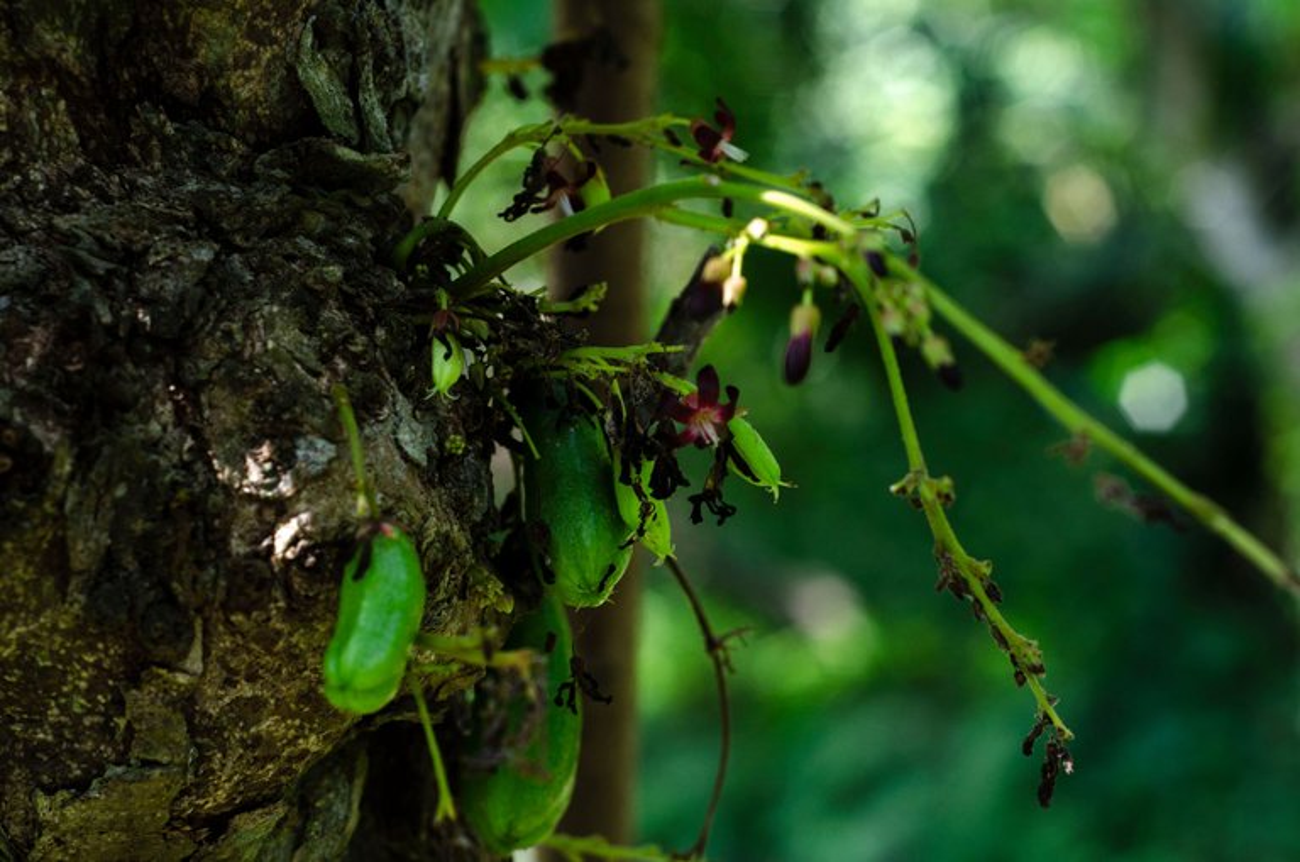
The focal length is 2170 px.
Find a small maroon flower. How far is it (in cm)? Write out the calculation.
Location: (556, 188)
Edges: (498, 214), (603, 180)
Size in the image = √((603 - 498)² + (214 - 180)²) = 110 px
True size ≈ 2.5 cm
Depth = focal length · true size / size in the image = 2170 · 2.5 / 110 = 49.3 cm
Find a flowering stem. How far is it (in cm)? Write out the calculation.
Location: (940, 515)
Edges: (838, 261), (1065, 739)
Size in the image = √((1065 - 838)² + (739 - 261)²) = 529 px
True size ≈ 10.7 cm
Depth = focal length · true size / size in the image = 2170 · 10.7 / 529 = 43.9 cm
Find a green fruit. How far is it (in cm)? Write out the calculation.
Location: (539, 749)
Edges: (505, 854), (556, 596)
Size in the image = √((556 - 505)² + (854 - 596)²) = 263 px
True size ≈ 5.8 cm
Depth = focal length · true size / size in the image = 2170 · 5.8 / 263 = 47.9 cm
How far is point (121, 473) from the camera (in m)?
0.417
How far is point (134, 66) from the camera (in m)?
0.463
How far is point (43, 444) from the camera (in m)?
0.408
